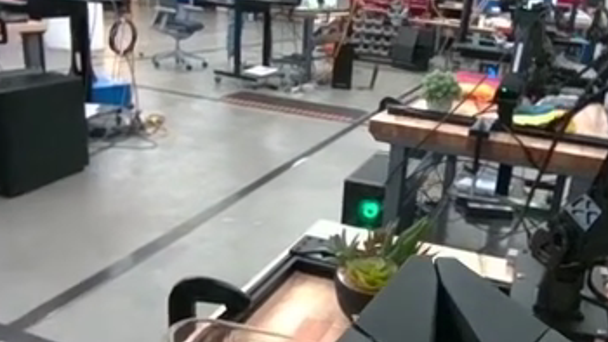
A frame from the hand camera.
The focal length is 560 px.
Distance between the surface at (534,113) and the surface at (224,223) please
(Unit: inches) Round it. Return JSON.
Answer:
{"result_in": 70}
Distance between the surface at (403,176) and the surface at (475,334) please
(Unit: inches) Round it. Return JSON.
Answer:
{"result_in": 77}
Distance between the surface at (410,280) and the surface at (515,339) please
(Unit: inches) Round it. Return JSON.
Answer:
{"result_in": 1}
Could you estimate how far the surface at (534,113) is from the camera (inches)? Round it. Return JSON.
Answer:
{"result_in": 70}
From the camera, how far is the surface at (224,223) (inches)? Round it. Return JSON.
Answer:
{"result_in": 120}
